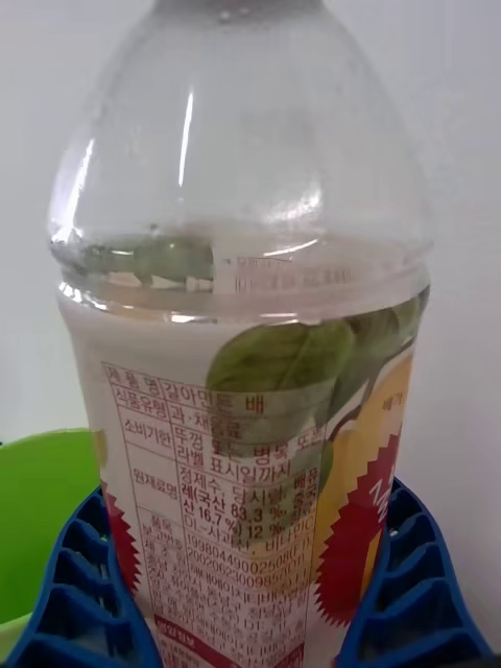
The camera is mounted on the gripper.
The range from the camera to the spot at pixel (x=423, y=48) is 8.6 in.
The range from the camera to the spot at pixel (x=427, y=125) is 8.9 in.
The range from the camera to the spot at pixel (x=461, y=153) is 8.7 in.
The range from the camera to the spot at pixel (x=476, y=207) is 8.9 in.
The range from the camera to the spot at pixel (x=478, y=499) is 10.3 in.
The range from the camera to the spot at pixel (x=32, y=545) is 12.4 in.
